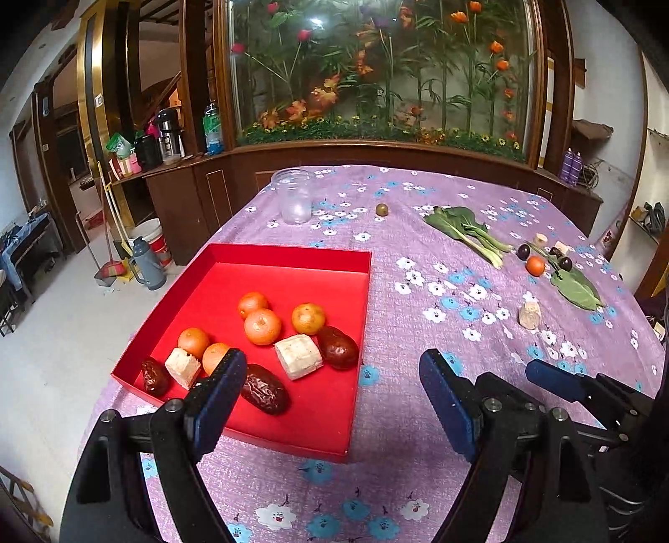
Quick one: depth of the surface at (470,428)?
Approximately 6 centimeters.

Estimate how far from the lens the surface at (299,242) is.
Approximately 40 centimeters.

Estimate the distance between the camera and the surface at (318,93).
Approximately 108 centimeters.

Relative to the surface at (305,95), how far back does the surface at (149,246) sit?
Approximately 27 centimeters.

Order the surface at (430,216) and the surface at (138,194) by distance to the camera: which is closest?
The surface at (430,216).

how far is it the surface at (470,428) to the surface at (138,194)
Approximately 231 centimeters.

